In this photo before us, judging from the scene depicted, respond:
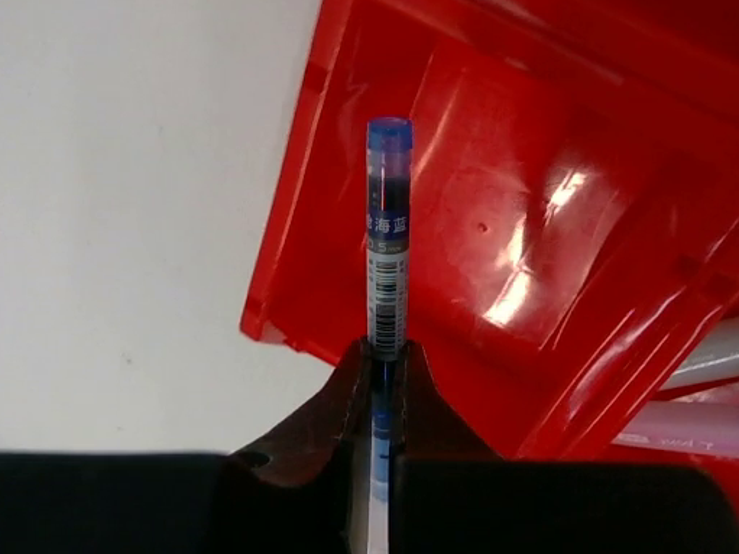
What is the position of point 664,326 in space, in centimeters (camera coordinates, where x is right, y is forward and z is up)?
(7.9, 14.6, -1.3)

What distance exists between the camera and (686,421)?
0.688 ft

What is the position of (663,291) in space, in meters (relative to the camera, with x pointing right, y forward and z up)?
(0.077, 0.142, -0.004)

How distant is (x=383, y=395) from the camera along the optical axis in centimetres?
13.7

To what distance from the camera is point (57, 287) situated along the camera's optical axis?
1.350ft

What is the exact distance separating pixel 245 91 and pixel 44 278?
239 mm

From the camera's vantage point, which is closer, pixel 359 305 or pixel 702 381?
pixel 702 381

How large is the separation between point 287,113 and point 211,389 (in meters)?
0.20

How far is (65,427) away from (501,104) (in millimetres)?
459

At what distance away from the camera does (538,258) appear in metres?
0.24

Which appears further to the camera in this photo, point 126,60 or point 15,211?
point 15,211

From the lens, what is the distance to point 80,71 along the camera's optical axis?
0.31m

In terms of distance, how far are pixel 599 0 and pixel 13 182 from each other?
0.38 m

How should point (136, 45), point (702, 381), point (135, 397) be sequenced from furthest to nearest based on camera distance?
point (135, 397), point (136, 45), point (702, 381)

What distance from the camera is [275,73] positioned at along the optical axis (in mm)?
260

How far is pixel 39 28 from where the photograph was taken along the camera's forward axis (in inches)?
12.37

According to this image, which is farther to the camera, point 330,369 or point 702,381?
point 330,369

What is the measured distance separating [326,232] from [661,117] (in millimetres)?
130

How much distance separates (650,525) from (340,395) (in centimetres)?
7.8

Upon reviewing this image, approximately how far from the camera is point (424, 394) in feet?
0.34

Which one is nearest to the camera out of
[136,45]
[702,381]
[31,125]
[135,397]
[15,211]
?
[702,381]

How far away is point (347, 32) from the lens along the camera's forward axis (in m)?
0.15

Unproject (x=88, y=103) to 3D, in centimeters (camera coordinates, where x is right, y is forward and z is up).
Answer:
(-15.3, 32.1, 9.5)
